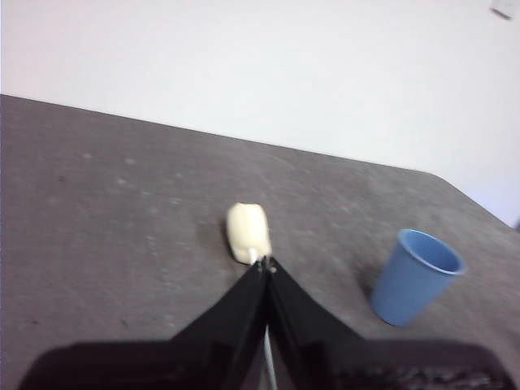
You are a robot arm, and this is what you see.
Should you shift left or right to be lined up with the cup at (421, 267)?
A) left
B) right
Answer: B)
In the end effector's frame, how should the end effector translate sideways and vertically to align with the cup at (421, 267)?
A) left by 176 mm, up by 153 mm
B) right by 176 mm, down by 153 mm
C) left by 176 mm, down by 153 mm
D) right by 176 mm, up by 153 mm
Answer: B)
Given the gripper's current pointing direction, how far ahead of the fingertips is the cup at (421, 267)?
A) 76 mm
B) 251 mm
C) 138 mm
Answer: B)
